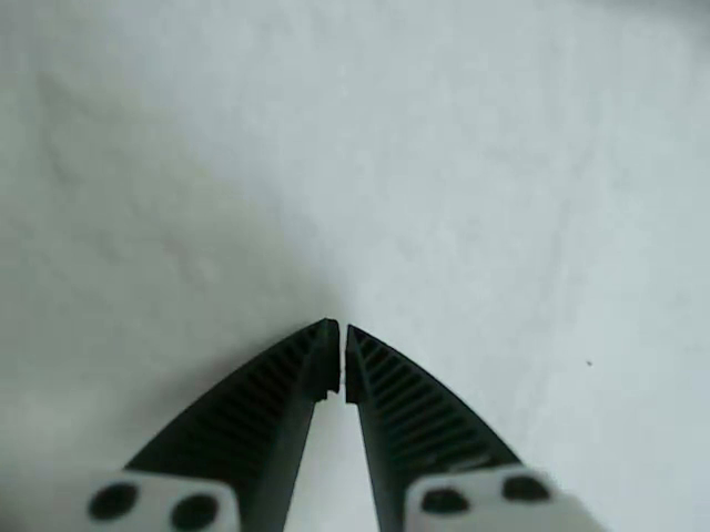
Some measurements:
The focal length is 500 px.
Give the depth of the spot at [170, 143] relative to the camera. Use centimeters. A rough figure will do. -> Approx. 12 cm.
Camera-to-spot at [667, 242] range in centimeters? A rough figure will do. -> Approx. 14 cm.
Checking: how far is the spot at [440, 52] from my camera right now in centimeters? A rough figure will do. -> Approx. 13 cm.
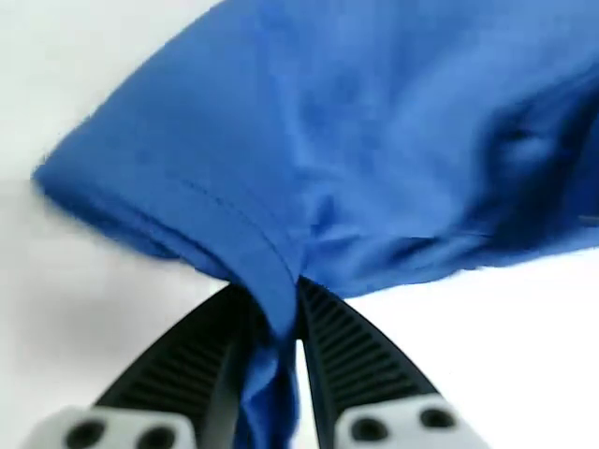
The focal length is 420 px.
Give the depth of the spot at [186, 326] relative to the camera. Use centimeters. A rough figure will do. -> Approx. 10 cm.
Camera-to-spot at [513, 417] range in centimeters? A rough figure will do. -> Approx. 25 cm.
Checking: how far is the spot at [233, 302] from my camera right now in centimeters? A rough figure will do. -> Approx. 12 cm.
